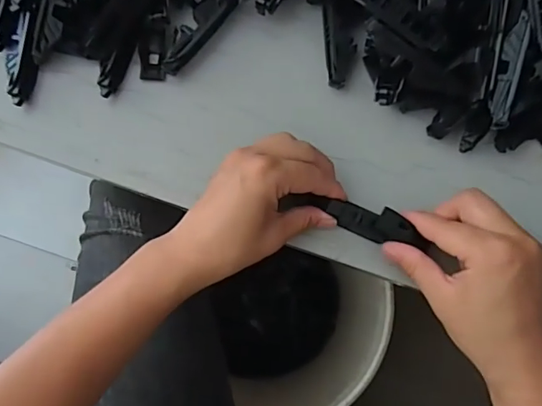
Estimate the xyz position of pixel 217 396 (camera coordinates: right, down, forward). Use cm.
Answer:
(-5.4, 19.0, 45.3)

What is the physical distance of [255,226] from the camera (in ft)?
0.983

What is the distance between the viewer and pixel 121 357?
0.306 m

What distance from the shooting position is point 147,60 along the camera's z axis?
373 mm

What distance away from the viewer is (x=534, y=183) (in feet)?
1.214

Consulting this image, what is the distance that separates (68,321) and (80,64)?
0.201 m

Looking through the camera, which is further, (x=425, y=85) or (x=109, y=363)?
(x=425, y=85)

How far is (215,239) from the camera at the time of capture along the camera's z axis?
0.965 ft

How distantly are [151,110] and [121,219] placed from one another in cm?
13.4

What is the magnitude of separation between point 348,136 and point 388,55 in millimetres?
63

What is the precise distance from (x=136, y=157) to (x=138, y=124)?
0.026 meters

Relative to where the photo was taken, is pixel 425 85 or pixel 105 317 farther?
pixel 425 85

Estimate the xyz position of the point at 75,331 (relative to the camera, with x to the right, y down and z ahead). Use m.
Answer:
(-0.122, 0.080, 0.283)

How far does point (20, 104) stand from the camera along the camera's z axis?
357 millimetres

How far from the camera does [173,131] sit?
36.6cm

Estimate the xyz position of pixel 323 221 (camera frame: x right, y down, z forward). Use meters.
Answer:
(0.036, 0.014, 0.343)

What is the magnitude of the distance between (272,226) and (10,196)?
0.719 metres

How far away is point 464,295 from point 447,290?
0.036 ft

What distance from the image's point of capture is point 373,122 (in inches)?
14.77

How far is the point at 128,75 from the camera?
0.369 m
